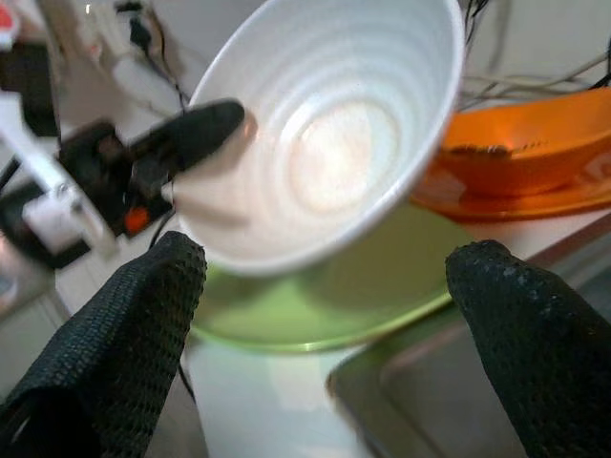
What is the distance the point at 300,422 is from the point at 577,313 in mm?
150

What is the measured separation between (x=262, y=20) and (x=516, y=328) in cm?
22.4

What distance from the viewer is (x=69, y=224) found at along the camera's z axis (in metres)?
0.174

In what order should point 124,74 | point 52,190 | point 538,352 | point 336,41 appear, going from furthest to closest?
point 124,74 → point 336,41 → point 52,190 → point 538,352

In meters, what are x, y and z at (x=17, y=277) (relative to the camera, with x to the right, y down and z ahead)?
(-0.136, 0.026, 0.179)

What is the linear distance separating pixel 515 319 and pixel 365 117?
0.168 metres

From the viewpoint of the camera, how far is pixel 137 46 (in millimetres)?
608

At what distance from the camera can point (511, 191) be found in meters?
0.329

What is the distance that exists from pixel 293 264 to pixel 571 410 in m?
0.104

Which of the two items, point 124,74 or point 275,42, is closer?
point 275,42

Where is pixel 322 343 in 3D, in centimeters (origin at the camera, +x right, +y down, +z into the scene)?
(0.9, 6.7, 21.1)

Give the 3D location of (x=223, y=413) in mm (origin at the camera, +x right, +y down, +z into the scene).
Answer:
(-43, 102, 200)

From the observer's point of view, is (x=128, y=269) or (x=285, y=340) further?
(x=285, y=340)

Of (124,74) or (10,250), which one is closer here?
(10,250)

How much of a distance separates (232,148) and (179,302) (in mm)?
174

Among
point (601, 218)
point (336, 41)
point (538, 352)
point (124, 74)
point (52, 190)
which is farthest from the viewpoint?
point (124, 74)

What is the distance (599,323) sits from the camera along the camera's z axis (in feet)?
0.200

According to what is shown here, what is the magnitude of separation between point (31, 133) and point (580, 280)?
30.6cm

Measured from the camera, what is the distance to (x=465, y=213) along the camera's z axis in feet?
1.057

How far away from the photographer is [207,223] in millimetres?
208

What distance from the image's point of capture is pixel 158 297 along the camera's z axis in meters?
0.072

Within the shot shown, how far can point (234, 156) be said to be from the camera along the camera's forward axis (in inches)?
9.51

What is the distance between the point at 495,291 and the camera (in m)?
0.078
